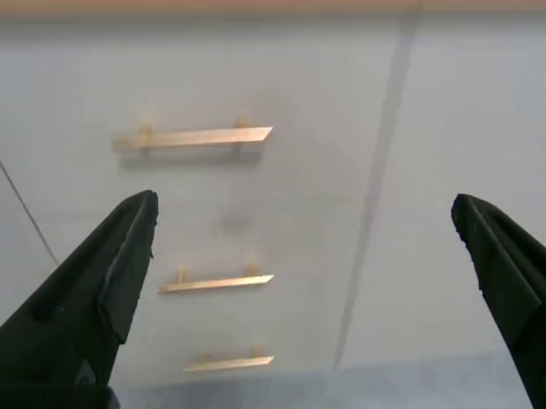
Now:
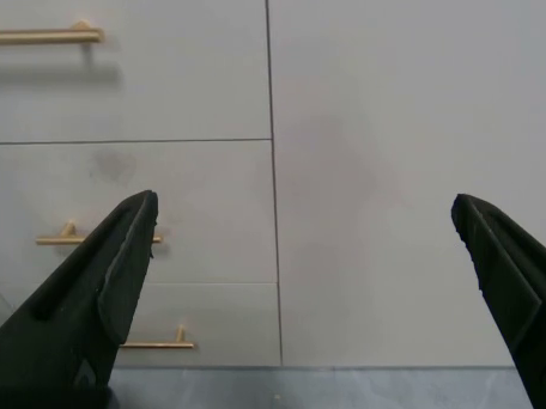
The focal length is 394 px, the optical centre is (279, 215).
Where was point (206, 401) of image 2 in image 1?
[266, 408]
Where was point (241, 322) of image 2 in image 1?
[311, 337]
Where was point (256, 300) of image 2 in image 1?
[329, 318]
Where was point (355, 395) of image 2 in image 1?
[390, 387]
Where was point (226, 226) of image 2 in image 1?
[321, 264]
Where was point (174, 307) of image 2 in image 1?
[260, 331]
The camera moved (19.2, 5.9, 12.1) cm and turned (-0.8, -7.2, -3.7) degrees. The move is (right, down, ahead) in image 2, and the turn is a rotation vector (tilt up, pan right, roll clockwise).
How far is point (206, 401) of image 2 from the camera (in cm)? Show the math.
Match in image 1: (266, 408)
Lens distortion: small
With the camera's turn undone = (266, 408) rotated by (0.8, 7.2, 3.7) degrees = (303, 402)
Parallax in x = 303 - 206 = 97 px
Pixels from centre = 303 - 279 = 24 px
Depth = (focal length * move right - pixels from centre * move ahead) / parallax = (394 * 19.2 - 24 * 12.1) / 97 = (7564.8 - 290.4) / 97 = 7274.4 / 97 = 75.0 cm
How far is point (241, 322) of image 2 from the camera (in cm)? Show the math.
Match in image 1: (311, 337)
Lens distortion: small
With the camera's turn undone = (311, 337) rotated by (0.8, 7.2, 3.7) degrees = (353, 336)
Parallax in x = 353 - 241 = 112 px
Pixels from centre = 353 - 279 = 74 px
Depth = (focal length * move right - pixels from centre * move ahead) / parallax = (394 * 19.2 - 74 * 12.1) / 112 = (7564.8 - 895.4) / 112 = 6669.4 / 112 = 59.5 cm
